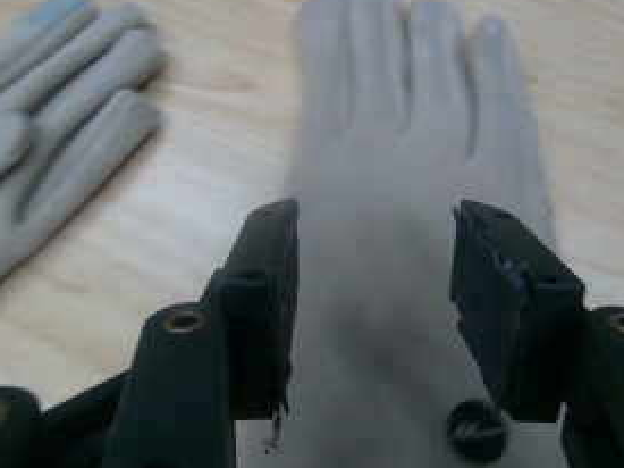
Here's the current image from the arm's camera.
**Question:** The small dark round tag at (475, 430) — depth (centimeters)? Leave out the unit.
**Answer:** 10.4

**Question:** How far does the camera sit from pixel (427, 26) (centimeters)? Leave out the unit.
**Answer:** 19.5

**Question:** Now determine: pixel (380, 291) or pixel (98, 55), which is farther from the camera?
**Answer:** pixel (98, 55)

